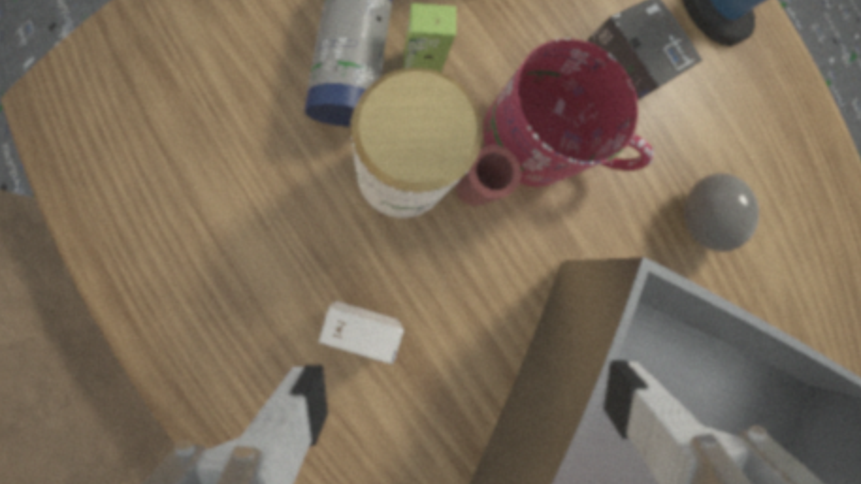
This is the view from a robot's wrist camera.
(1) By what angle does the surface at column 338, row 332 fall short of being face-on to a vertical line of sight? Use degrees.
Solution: approx. 0 deg
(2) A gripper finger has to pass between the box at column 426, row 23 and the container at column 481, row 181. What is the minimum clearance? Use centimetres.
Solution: approx. 7.4 cm
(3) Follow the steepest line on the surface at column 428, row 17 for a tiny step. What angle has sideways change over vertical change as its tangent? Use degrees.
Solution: approx. 90 deg
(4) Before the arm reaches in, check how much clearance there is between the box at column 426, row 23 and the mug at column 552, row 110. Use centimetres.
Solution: approx. 4.5 cm
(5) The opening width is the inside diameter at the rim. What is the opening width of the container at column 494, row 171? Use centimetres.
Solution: approx. 2.5 cm
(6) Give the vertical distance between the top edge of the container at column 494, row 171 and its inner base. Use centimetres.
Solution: approx. 5.4 cm
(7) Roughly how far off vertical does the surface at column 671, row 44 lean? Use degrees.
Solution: approx. 90 deg
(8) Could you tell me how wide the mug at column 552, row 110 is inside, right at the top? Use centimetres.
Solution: approx. 8.2 cm
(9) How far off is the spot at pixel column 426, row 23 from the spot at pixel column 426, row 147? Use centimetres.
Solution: approx. 10.8 cm
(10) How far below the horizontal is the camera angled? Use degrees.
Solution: approx. 82 deg
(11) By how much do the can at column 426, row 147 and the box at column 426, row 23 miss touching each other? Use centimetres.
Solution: approx. 4.5 cm
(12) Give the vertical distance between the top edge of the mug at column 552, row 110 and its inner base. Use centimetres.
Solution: approx. 8.7 cm
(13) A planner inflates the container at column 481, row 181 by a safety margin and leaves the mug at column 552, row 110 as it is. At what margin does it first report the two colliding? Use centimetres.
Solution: approx. 0.6 cm
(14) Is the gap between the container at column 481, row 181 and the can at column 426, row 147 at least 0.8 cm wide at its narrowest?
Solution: no
